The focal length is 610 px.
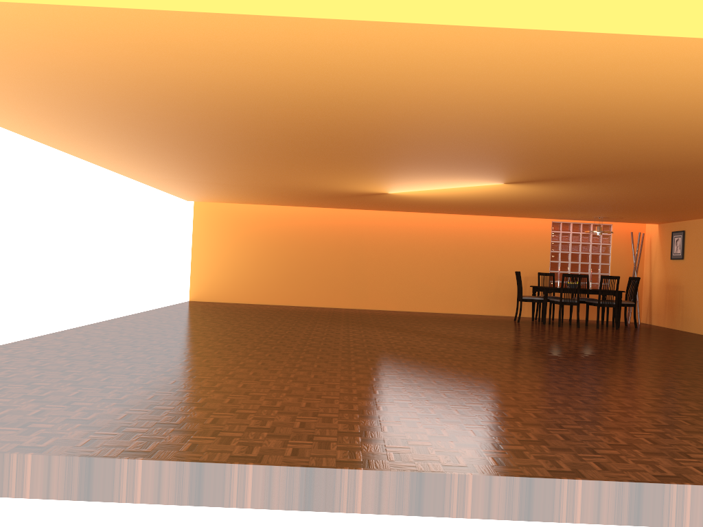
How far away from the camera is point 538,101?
3.30 metres

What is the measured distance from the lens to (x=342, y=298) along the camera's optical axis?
10.7 metres

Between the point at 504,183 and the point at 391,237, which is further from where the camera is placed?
the point at 391,237

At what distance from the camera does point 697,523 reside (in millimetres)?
2332

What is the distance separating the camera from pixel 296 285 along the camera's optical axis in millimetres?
10715

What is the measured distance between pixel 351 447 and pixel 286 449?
28 cm

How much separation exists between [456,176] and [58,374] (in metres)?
4.02

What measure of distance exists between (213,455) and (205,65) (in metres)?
1.82

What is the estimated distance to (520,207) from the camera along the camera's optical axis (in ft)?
28.7

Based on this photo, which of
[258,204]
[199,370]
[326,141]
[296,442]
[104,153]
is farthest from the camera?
[258,204]

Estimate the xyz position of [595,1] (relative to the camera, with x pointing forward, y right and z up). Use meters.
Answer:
(2.33, 0.93, 1.01)

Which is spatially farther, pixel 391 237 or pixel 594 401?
pixel 391 237

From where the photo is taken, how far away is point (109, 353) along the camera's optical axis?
471 cm

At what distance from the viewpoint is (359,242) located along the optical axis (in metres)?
10.7

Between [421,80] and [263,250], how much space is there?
7.94 metres

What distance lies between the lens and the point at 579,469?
2.45 metres

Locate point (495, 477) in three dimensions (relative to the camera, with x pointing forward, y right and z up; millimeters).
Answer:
(2326, 550, -820)

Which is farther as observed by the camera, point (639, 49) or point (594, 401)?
point (594, 401)

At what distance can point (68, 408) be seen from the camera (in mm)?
3013

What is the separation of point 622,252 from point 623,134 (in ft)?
24.4

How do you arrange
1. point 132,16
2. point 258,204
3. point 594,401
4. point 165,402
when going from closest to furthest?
point 132,16, point 165,402, point 594,401, point 258,204

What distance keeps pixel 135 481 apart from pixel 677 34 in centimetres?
269

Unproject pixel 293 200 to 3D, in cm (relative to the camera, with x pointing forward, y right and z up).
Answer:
(923, -88, 96)
